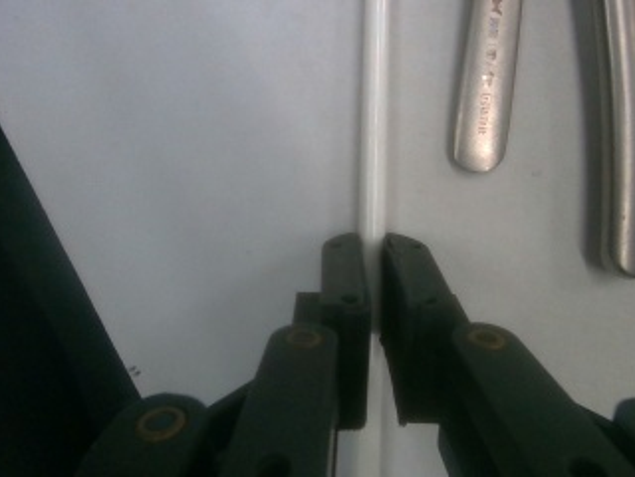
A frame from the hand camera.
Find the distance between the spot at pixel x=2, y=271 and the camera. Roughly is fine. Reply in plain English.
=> It's about 12 cm away.
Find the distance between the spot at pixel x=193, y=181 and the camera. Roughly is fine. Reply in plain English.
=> It's about 11 cm away.
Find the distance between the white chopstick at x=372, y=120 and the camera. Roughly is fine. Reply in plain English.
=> It's about 10 cm away.
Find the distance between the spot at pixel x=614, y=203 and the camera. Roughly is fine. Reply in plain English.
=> It's about 10 cm away.
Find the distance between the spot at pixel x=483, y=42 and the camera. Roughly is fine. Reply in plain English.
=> It's about 10 cm away.
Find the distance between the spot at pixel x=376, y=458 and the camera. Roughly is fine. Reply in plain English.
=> It's about 10 cm away.
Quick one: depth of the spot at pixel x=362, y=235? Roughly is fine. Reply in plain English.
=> 10 cm or so.
